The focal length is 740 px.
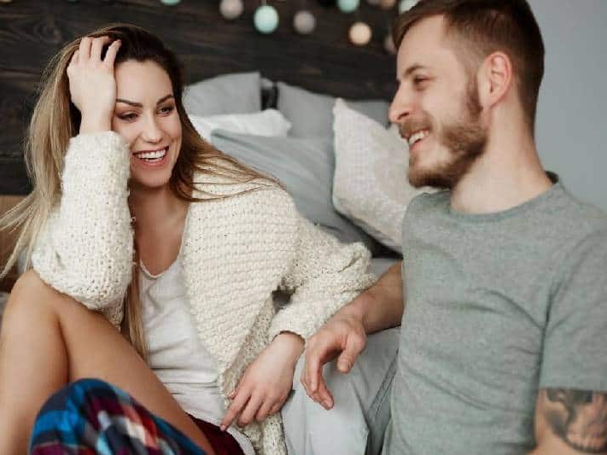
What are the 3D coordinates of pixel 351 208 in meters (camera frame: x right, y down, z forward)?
(0.13, -0.05, 2.02)

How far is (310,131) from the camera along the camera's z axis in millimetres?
2522

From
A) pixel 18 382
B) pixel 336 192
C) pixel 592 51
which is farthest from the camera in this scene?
pixel 592 51

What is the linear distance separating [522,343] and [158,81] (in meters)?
0.82

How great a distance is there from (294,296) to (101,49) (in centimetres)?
56

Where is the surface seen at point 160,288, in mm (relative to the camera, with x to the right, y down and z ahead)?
(-262, 112, 1351)

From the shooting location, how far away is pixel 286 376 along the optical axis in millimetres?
1187

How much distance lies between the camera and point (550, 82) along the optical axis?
289cm

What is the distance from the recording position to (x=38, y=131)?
137 centimetres

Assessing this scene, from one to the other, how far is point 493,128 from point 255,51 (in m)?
1.89

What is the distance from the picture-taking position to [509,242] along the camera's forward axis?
34.6 inches

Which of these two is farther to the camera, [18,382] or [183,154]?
[183,154]

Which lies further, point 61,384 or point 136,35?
point 136,35

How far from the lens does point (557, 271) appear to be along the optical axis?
2.64 ft

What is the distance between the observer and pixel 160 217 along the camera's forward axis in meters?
1.40

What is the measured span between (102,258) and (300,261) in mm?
401

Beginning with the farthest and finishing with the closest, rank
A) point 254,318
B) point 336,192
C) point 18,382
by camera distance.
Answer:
point 336,192 > point 254,318 > point 18,382

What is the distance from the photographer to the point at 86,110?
1.26 m

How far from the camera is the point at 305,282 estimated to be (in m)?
1.39

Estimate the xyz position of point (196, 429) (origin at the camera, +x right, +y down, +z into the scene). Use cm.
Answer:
(-16, 31, 112)

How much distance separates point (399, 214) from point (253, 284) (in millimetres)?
767

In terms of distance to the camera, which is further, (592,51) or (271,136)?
(592,51)

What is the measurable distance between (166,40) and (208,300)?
1.49 metres
